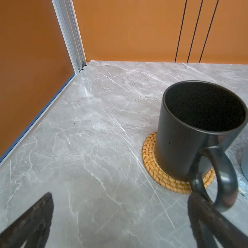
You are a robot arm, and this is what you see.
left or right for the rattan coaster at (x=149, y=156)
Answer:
Right
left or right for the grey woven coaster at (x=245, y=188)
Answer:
Right
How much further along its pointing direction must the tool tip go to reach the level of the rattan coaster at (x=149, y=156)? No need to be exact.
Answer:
11 cm
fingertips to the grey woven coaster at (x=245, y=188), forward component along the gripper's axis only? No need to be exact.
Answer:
6 cm
